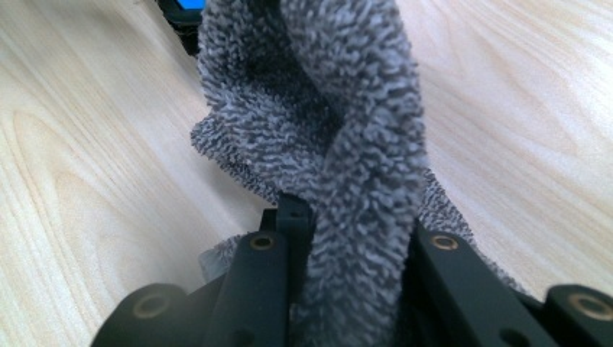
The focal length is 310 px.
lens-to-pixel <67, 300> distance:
122 millimeters.
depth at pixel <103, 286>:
122 millimeters.
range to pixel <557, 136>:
134 millimeters.
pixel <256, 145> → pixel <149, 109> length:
83 millimeters.
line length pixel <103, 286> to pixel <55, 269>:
22 millimeters.
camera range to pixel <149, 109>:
147 millimeters.
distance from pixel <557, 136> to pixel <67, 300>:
212 millimeters.
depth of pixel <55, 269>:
125 millimeters.
